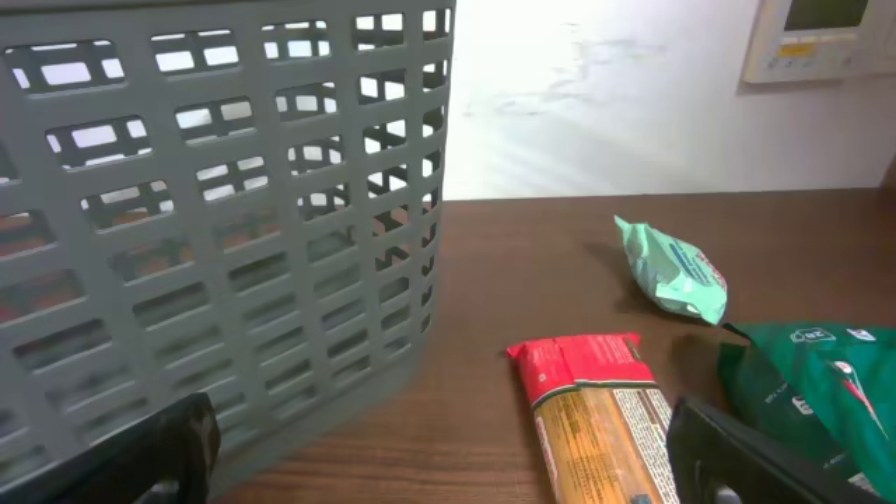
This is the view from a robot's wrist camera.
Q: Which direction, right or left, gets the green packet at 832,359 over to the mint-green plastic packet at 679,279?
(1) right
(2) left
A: 2
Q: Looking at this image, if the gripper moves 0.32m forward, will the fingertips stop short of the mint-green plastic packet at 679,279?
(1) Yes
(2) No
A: 2
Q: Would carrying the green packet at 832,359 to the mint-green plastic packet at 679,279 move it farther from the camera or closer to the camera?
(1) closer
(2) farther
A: 2
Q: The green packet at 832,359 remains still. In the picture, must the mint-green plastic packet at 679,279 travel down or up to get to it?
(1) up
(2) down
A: 2
